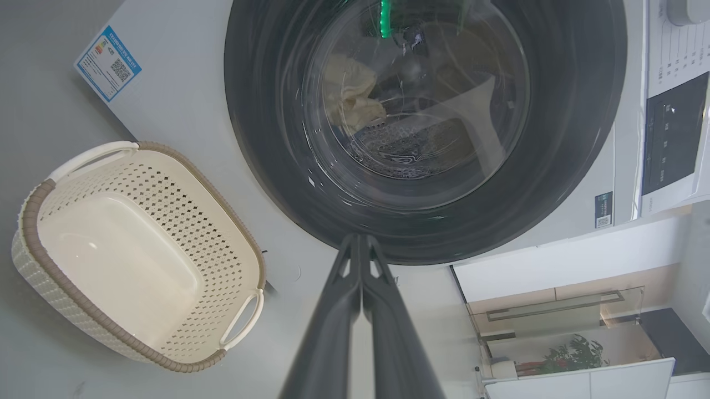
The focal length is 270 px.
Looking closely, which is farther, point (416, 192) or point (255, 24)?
point (416, 192)

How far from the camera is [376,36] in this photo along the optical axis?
361 mm

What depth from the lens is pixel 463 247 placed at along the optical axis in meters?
0.42

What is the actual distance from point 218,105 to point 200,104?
30 millimetres

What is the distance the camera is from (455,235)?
42.6 cm

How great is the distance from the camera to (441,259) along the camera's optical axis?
436 mm

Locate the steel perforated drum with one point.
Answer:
(410, 144)

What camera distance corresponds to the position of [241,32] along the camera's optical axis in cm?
30.9

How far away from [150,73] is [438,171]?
1.485 ft

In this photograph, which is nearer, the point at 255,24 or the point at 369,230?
the point at 255,24

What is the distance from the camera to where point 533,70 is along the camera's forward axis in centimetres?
31.8

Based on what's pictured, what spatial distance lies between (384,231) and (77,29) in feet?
1.77

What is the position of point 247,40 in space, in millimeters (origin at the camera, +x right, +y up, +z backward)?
(-129, 203, -313)

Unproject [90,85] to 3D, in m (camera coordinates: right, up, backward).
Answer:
(-0.410, 0.197, -0.393)

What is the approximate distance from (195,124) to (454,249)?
44.8 centimetres

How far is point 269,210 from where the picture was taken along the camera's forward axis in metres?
0.48

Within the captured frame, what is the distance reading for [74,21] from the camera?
1.150 feet
